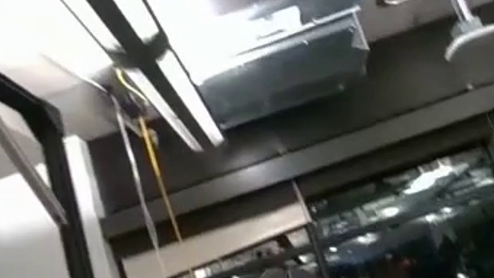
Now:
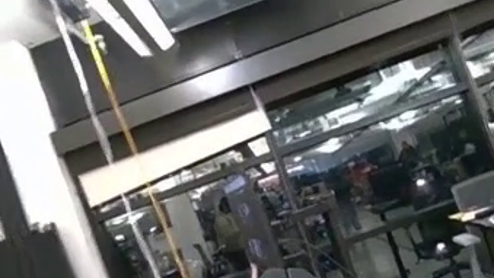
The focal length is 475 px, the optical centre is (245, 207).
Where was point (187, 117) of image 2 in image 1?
[230, 207]
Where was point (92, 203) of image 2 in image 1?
out of view
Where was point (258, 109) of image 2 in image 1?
[299, 201]
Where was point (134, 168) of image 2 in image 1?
[178, 254]
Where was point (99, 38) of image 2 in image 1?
[153, 133]
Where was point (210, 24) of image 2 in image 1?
[257, 122]
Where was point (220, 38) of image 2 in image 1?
[266, 135]
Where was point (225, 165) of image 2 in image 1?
[262, 254]
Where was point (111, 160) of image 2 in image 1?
[157, 246]
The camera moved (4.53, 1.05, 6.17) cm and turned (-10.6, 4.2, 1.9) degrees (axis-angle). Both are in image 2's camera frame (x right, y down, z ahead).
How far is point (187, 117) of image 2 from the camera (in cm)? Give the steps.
Match in image 1: (230, 207)
Lens distortion: small
Without the rotation = (230, 207) rotated by (10.6, -4.2, -1.9) degrees = (193, 119)
Parallax in x = 193 - 187 = 6 px, too small to triangulate
Depth ≈ 414.6 cm
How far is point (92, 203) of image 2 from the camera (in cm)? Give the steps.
Match in image 1: out of view, so can't triangulate
Depth ≈ 422.9 cm
